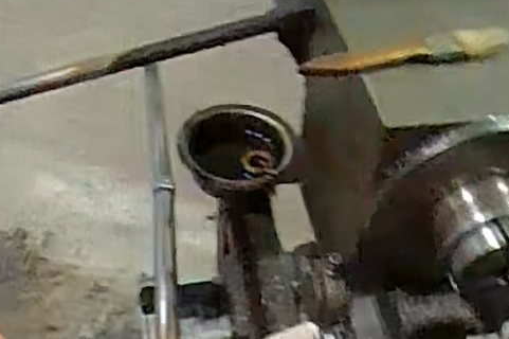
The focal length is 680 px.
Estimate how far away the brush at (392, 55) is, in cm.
46.0
